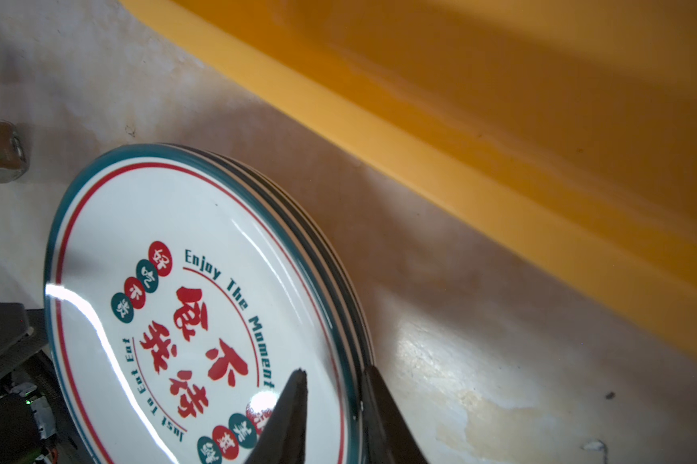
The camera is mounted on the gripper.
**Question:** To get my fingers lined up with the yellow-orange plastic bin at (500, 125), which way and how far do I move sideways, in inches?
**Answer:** right 2.5

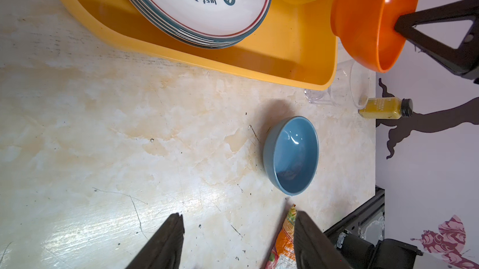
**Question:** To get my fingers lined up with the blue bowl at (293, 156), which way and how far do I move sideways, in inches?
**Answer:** right 4.3

